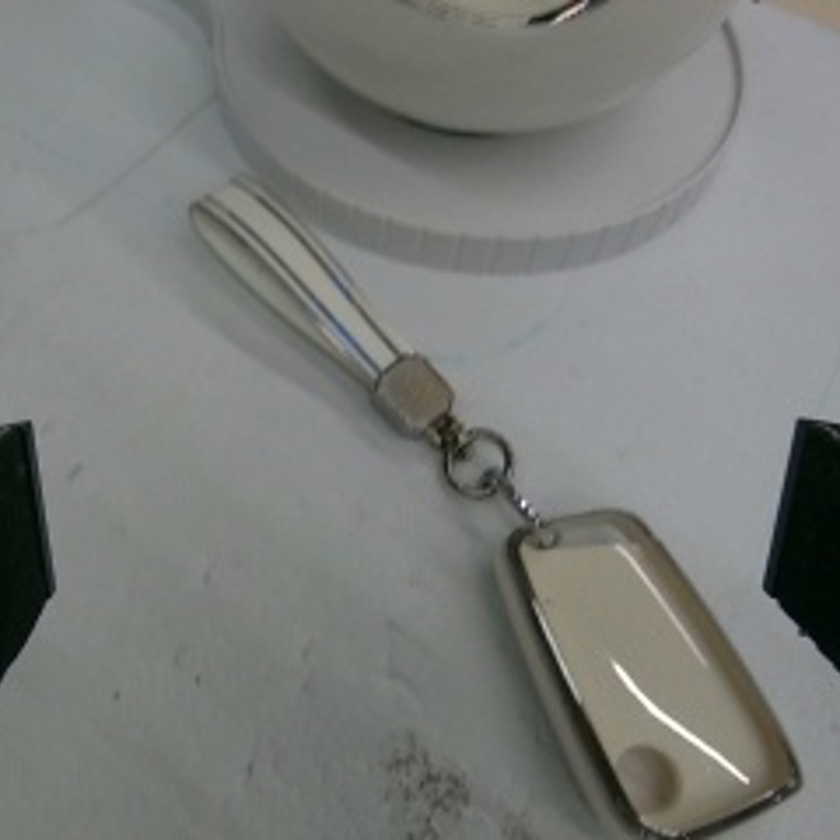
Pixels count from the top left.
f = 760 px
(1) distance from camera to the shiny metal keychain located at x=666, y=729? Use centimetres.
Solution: 15.1 centimetres
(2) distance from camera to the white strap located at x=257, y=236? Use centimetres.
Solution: 19.6 centimetres
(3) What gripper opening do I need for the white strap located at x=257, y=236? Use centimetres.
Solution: 2.0 centimetres
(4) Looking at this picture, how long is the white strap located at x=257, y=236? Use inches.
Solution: 2.6 inches
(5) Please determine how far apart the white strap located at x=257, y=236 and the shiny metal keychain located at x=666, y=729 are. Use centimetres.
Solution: 14.6 centimetres
